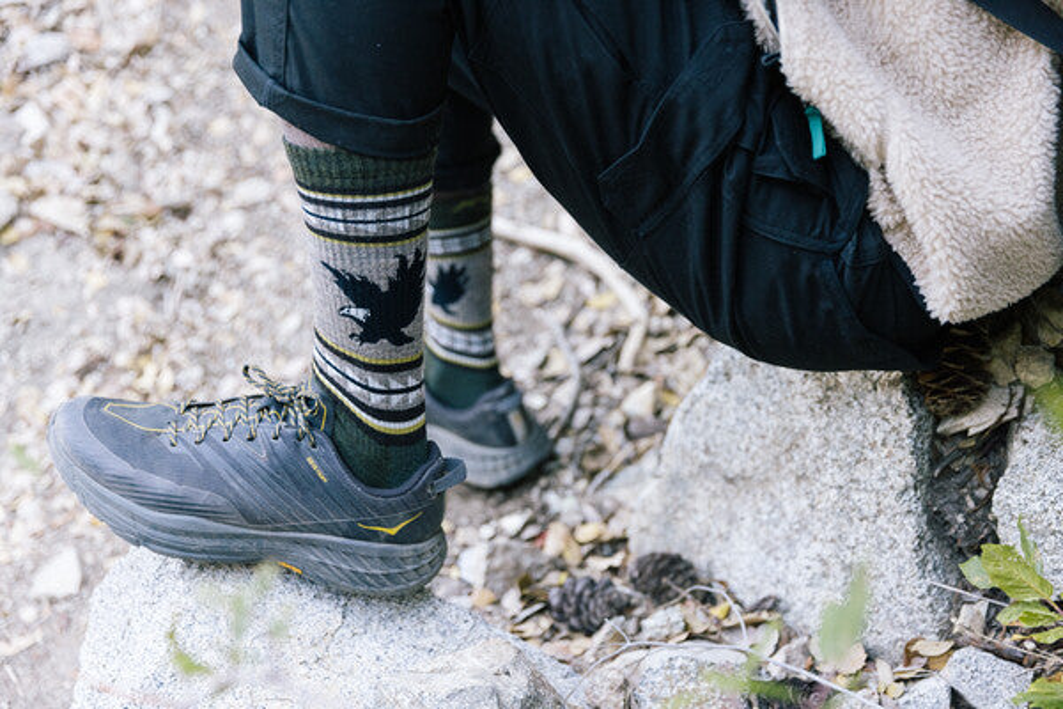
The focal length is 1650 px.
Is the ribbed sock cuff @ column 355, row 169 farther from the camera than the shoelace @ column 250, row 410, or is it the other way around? shoelace
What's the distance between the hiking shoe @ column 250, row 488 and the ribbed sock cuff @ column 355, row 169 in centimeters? 27.8
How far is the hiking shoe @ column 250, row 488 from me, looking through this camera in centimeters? 123.7
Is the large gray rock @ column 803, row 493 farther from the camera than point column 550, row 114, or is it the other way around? large gray rock @ column 803, row 493
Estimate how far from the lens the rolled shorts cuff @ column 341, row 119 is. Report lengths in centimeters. 107.4
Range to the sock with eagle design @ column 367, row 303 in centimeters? 116.6
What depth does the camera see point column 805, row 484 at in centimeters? 132.7
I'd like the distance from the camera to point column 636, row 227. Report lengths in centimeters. 112.0
